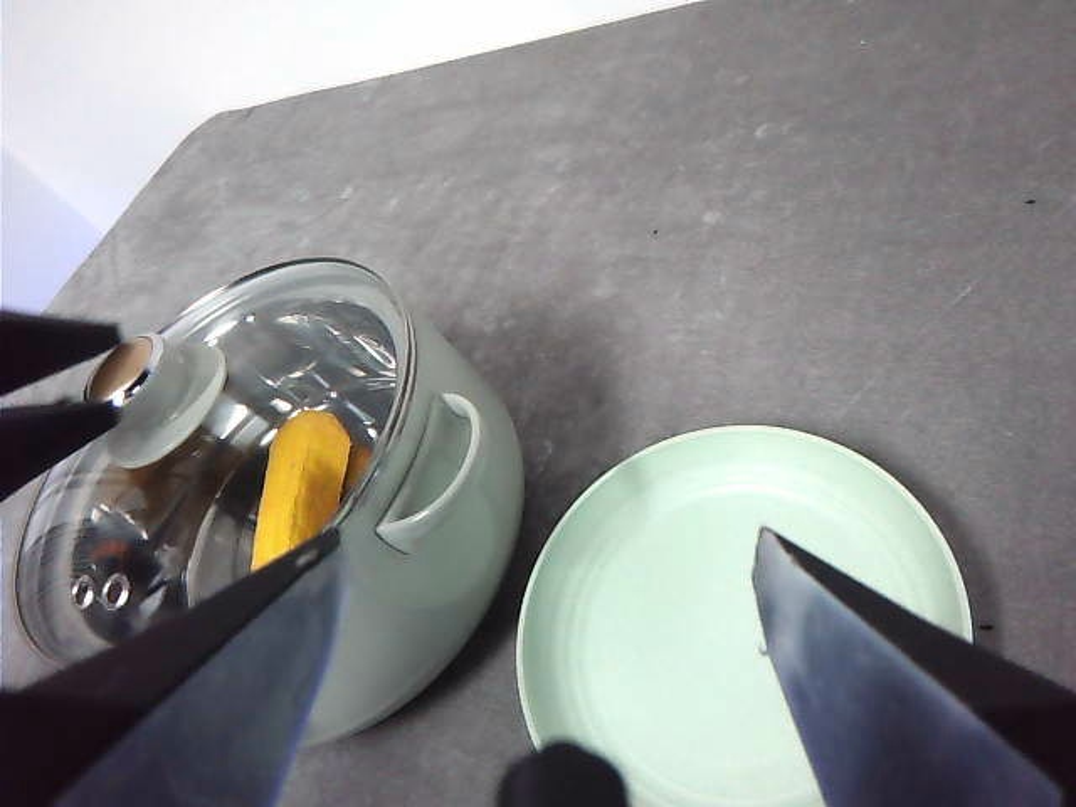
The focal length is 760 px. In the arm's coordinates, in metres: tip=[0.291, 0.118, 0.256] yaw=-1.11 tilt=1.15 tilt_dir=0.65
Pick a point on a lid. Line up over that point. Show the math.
Lid: pixel (140, 528)
Going straight down, the gripper lands: below the picture
Offset right in the picture ≈ -0.303 m
Offset up in the picture ≈ 0.161 m
Picture right, in the arm's axes = (cos(yaw), sin(yaw)) = (cos(-1.11), sin(-1.11)) = (0.445, -0.896)
Picture up, in the arm's axes = (-sin(yaw), cos(yaw)) = (0.896, 0.445)
Move = offset right × picture right + offset up × picture up = -0.303 × (0.445, -0.896) + 0.161 × (0.896, 0.445) = (0.009, 0.343) m
Target = tip + move = (0.291, 0.118) + (0.009, 0.343) = (0.300, 0.461) m
Distance to move = √(0.009² + 0.343²) = 0.343 m
Lined up before moving (within 0.02 m)? 0.343 ≥ 0.02, so no
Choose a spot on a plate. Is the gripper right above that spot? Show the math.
Plate: pixel (644, 668)
Going straight down, the gripper lands: below the picture
Offset right in the picture ≈ -0.045 m
Offset up in the picture ≈ 0.079 m
Picture right, in the arm's axes = (cos(yaw), sin(yaw)) = (cos(-1.11), sin(-1.11)) = (0.445, -0.896)
Picture up, in the arm's axes = (-sin(yaw), cos(yaw)) = (0.896, 0.445)
Move = offset right × picture right + offset up × picture up = -0.045 × (0.445, -0.896) + 0.079 × (0.896, 0.445) = (0.051, 0.075) m
Target = tip + move = (0.291, 0.118) + (0.051, 0.075) = (0.342, 0.193) m
Distance to move = √(0.051² + 0.075²) = 0.091 m
Lined up (within 0.02 m)? 0.091 ≥ 0.02, so no
